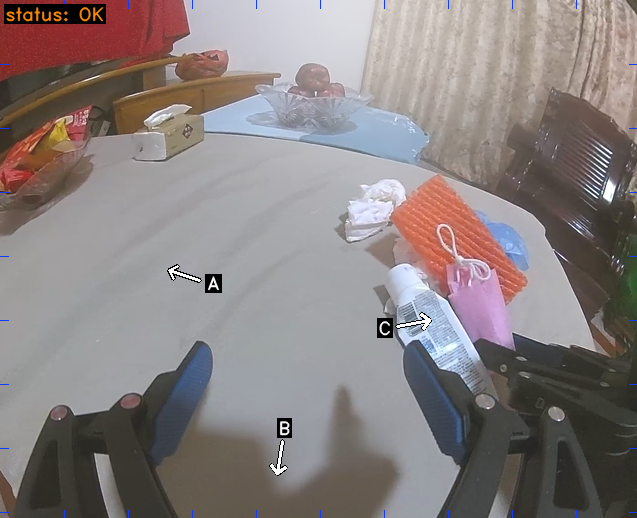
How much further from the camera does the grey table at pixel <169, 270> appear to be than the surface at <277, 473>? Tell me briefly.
About 10.2 cm further away.
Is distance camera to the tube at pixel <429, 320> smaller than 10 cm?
No
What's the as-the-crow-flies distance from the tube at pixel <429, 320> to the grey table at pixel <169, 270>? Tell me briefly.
roughly 21.1 cm
